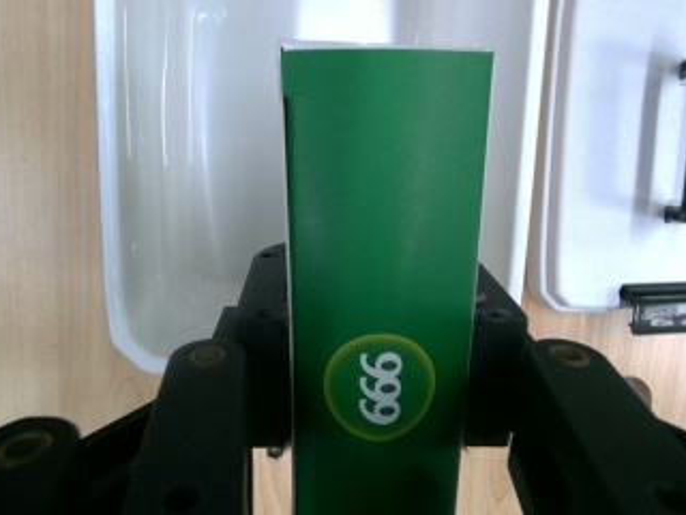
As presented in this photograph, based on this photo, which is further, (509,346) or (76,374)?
(76,374)

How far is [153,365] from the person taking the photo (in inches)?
7.49

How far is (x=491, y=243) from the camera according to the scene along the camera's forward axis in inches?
8.76

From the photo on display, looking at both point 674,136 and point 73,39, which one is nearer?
point 73,39

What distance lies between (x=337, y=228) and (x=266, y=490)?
334 millimetres

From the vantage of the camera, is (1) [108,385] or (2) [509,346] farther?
(1) [108,385]

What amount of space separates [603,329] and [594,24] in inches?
8.72

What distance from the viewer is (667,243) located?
0.337 m

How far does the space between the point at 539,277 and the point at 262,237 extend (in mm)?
199

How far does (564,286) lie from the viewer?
1.085 feet

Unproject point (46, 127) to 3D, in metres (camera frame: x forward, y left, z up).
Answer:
(0.282, 0.186, 0.081)

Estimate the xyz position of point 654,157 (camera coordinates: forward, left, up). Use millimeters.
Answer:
(325, -212, 68)

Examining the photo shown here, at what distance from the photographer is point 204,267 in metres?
0.311

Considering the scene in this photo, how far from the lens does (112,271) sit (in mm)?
182

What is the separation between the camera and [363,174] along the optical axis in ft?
0.220

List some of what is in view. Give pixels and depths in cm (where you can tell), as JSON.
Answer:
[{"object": "round yellow-ringed badge", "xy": [380, 387]}, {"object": "white lid", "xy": [620, 162], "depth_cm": 32.1}]

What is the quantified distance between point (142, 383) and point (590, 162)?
341 mm

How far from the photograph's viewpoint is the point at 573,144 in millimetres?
315
